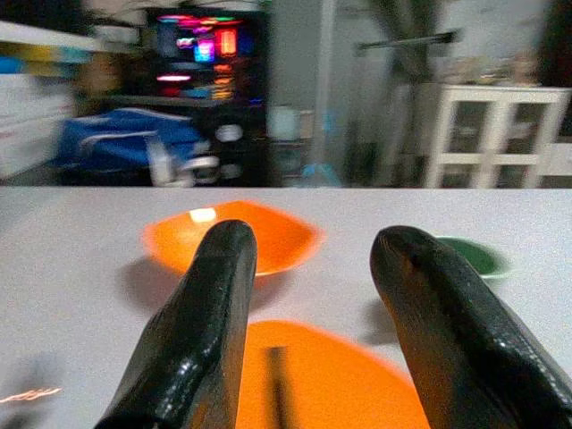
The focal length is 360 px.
What is the depth value of the thin dark utensil at (276,383)?
Options: 13.8cm | 58.0cm | 28.3cm
28.3cm
How far is pixel (200,298) from me, looking through this camera?
Options: 6.4cm | 12.5cm
6.4cm
Tell me the distance between the camera and pixel (451,266).
Options: 29.6cm | 3.6cm | 7.3cm | 14.7cm
7.3cm
What is the distance between the camera and pixel (76,376)?
Options: 45.5cm | 28.8cm | 71.9cm
28.8cm
Which lies at a shorter distance from the camera: pixel (422,304) or pixel (208,172)?
Options: pixel (422,304) | pixel (208,172)
pixel (422,304)
Could you check which is nearer to the camera, pixel (28,55) or pixel (169,225)?
Options: pixel (28,55) | pixel (169,225)
pixel (169,225)
Can you measure pixel (28,55) to the thin dark utensil at (276,383)?
Options: 93.3cm | 53.1cm | 30.3cm
93.3cm
What is the true 3D distance from pixel (169,225) to pixel (208,172)?
Options: 46.1cm | 79.4cm
46.1cm
